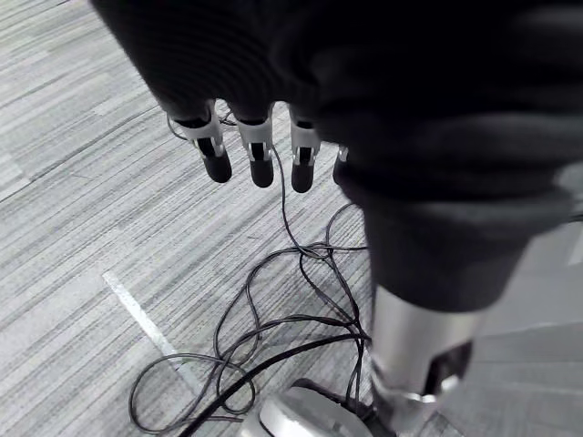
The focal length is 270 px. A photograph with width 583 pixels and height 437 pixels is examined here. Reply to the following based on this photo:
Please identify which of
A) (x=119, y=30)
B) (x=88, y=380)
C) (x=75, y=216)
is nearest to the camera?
(x=119, y=30)

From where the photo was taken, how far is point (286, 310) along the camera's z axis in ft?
1.777

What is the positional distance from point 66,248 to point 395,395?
705 mm

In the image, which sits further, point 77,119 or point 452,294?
point 77,119

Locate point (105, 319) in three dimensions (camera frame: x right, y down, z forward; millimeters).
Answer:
(-362, 173, 523)

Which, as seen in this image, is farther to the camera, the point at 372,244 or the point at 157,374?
the point at 157,374

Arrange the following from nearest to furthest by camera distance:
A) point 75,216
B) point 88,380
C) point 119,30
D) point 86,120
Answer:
1. point 119,30
2. point 88,380
3. point 75,216
4. point 86,120

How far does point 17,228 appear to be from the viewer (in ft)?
1.959

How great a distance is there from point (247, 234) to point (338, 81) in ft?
1.868

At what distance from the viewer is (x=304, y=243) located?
1.982 feet

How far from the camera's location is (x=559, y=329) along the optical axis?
0.763 feet

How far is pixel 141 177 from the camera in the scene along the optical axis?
2.178 ft

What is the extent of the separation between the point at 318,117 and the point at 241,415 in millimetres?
537

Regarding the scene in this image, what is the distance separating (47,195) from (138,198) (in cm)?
20.6

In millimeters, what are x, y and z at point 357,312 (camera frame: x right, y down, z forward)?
(119, 168, 543)

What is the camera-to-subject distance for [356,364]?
0.504m

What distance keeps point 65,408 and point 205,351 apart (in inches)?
9.38

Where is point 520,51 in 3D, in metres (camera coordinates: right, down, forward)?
(0.034, -0.027, 0.041)

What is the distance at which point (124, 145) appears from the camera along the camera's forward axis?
705 mm

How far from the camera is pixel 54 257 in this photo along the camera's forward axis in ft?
1.876

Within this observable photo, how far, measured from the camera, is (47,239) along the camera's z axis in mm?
588

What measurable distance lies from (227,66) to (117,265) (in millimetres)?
627

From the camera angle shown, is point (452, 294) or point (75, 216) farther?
point (75, 216)
